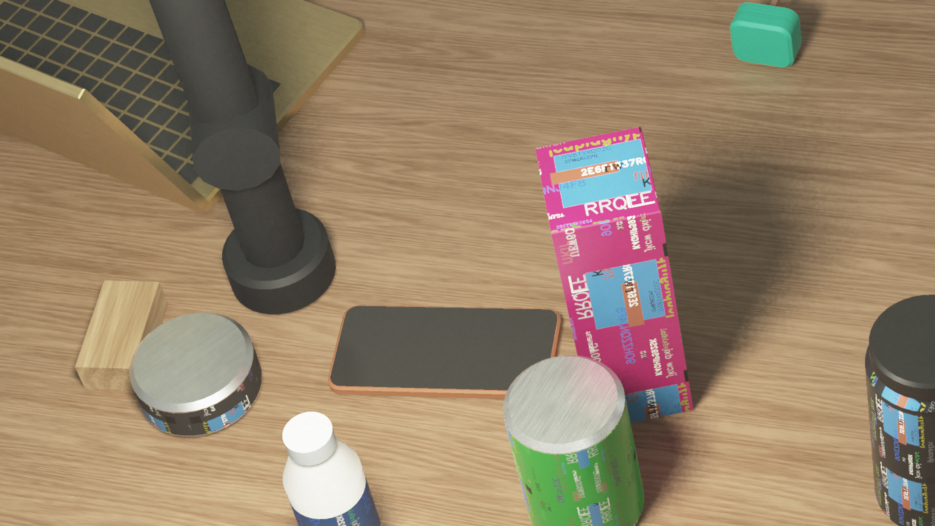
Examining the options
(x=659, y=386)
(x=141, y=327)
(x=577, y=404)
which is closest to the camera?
(x=577, y=404)

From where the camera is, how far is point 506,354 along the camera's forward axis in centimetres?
166.7

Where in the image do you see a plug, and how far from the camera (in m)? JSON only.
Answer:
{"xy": [765, 34], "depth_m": 1.786}

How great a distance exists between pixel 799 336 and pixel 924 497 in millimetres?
186

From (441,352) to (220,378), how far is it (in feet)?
0.484

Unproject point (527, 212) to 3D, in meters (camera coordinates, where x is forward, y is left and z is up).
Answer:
(1.758, -0.042, 0.035)

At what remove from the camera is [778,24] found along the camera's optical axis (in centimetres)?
178.0

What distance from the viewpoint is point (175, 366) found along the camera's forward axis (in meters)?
1.673

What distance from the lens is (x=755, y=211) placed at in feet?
5.654

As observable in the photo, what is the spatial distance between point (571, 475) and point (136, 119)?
0.533 meters

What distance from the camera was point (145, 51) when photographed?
1915 mm

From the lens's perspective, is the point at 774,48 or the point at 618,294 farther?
the point at 774,48

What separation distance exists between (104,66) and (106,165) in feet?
0.392

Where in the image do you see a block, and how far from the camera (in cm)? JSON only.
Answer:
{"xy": [118, 332], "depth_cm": 171.5}

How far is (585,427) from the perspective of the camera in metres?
1.488

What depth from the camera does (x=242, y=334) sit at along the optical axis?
1.681 metres

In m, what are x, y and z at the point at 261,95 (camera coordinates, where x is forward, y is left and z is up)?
(1.635, 0.134, 0.109)

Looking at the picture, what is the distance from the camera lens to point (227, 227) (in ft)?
5.896

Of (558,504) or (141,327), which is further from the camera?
(141,327)
